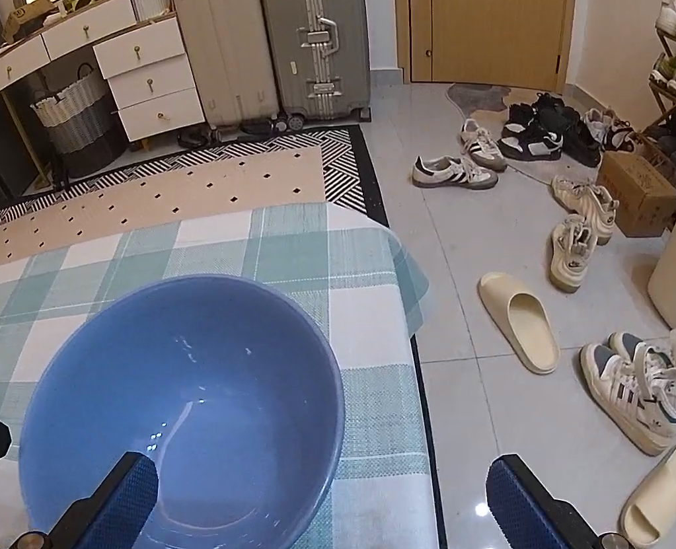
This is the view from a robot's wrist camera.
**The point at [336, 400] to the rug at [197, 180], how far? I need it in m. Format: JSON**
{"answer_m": 1.525}

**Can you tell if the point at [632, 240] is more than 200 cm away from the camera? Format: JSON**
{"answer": false}

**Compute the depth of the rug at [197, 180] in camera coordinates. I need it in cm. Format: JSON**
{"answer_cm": 152.9}

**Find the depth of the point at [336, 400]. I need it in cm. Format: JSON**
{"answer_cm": 17.8}

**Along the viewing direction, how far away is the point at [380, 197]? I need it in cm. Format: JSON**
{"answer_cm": 132.2}

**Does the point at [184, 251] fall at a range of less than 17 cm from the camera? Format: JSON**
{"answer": false}

